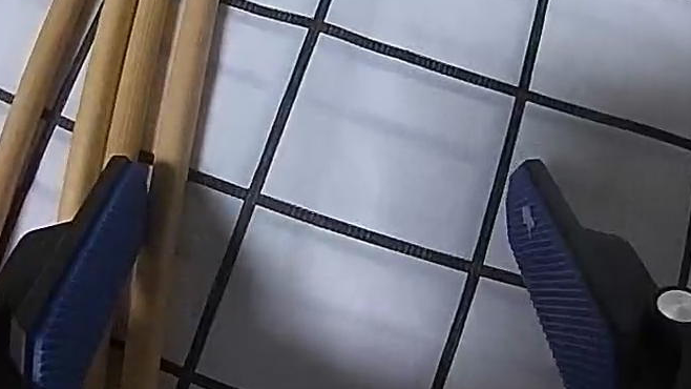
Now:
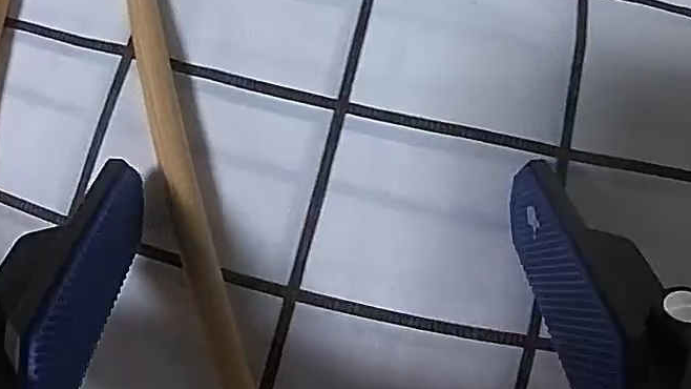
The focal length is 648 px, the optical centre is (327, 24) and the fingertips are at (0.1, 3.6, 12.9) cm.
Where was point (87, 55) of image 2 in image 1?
[274, 26]
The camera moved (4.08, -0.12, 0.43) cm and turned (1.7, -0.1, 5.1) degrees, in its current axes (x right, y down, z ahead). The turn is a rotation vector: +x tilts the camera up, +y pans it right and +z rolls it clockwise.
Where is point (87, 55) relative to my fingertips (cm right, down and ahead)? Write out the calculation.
Match in image 1: (274, 26)
Lens distortion: small
Without the rotation = (274, 26) rotated by (-1.7, 0.1, -5.1) degrees = (276, 50)
Disparity in x = 276 - 87 = 189 px
Pixels from centre = 276 - 327 = -51 px
Depth = (focal length × move right - pixels from centre × move ahead) / disparity = (648 × 4.08 - (-51) × 0.43) / 189 = (2643.84 - (-21.93)) / 189 = 2665.77 / 189 = 14.1 cm
Right of the camera ≈ -5.5 cm
Down from the camera ≈ 0.7 cm
Offset = (right, down, depth) - fingertips = (-5.5, 0.7, 14.1) - (0.1, 3.6, 12.9) = (-5.6, -2.9, 1.2) cm
Would closing now pinch that exact spot? no
